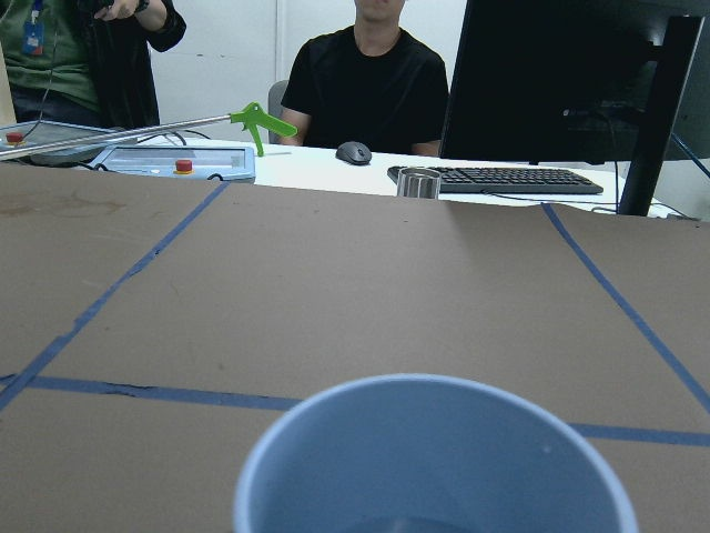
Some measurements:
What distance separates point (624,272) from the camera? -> Roughly 485 millimetres from the viewpoint.
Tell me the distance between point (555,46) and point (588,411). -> Estimated: 535 millimetres.
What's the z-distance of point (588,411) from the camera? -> About 297 millimetres.
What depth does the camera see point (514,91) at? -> Maybe 680 millimetres.
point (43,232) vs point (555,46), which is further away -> Point (555,46) is further away.
